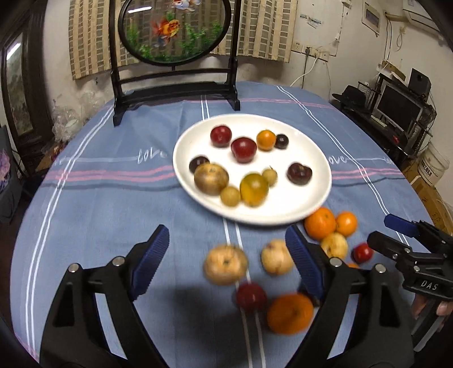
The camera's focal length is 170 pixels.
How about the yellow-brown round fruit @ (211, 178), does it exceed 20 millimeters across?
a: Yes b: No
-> a
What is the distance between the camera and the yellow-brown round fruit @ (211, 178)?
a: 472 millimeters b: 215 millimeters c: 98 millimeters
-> b
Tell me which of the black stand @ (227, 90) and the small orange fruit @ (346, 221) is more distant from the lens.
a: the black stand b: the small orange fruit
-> a
